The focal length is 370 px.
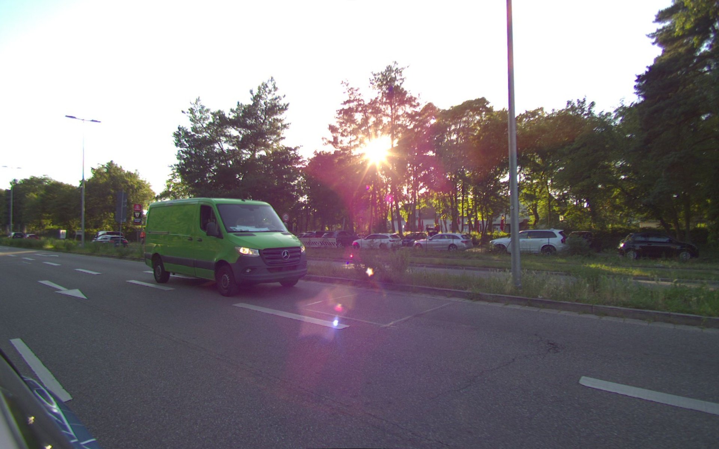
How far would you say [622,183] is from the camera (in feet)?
92.9

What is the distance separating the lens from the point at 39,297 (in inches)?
347

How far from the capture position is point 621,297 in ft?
21.5

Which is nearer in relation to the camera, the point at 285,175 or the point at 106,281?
the point at 106,281

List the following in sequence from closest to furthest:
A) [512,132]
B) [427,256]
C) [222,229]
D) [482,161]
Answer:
[512,132], [222,229], [427,256], [482,161]

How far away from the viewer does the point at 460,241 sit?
27.3m

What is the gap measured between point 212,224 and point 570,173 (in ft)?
96.6

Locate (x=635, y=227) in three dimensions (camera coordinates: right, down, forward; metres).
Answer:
(24.20, 0.33, 32.11)

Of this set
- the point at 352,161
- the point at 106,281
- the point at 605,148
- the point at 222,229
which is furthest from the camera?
the point at 352,161

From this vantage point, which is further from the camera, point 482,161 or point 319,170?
point 319,170

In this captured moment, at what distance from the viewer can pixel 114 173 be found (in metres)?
64.1

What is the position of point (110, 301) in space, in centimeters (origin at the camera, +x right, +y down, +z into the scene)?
(-522, 163, 800)

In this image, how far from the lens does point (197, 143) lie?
30943 millimetres

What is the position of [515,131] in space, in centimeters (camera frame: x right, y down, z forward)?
(344, -191, 795)

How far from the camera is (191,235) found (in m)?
8.94

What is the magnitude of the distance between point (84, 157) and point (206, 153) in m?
9.46

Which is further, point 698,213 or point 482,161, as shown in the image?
point 482,161

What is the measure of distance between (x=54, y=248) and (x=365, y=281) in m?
32.7

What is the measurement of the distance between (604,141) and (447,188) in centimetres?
1354

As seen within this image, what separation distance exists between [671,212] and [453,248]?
15012mm

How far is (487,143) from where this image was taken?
3725cm

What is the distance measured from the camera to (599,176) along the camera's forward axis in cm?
2555

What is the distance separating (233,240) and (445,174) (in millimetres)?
34234
